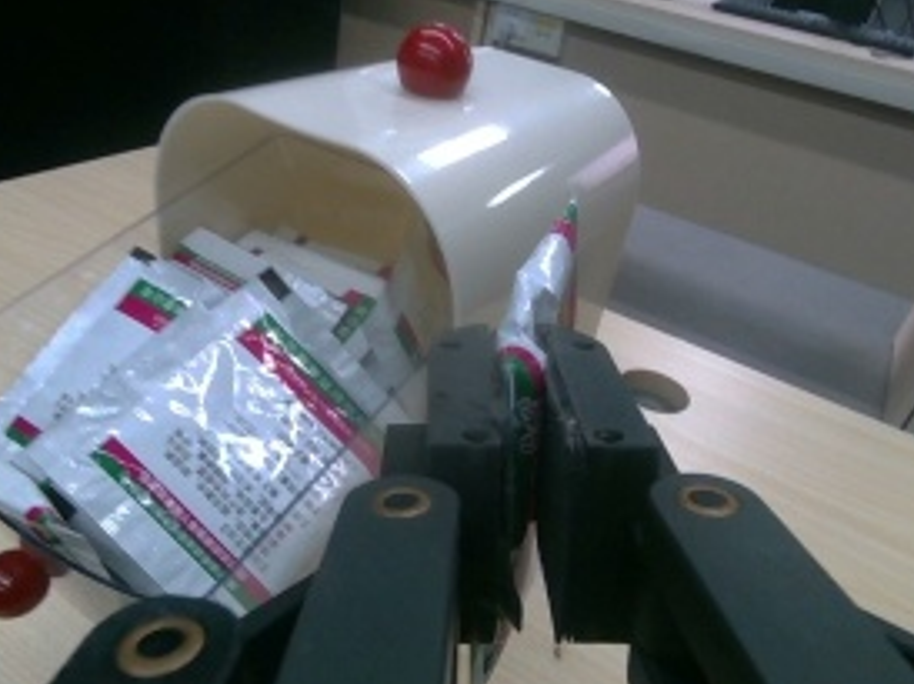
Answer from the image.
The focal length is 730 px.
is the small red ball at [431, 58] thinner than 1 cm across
nope
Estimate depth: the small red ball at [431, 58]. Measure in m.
0.235 m
